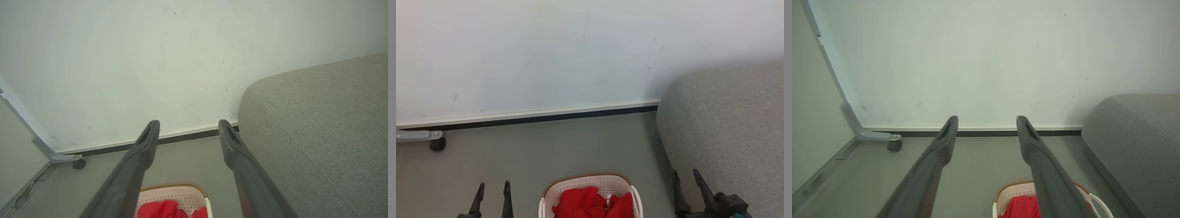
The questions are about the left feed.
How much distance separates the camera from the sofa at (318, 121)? It's roughly 27.2 cm from the lens.
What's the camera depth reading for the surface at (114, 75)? About 63.6 cm.
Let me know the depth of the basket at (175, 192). Estimated at 47.2 cm.
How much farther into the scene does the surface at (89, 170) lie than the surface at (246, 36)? Around 23.9 cm, I think.
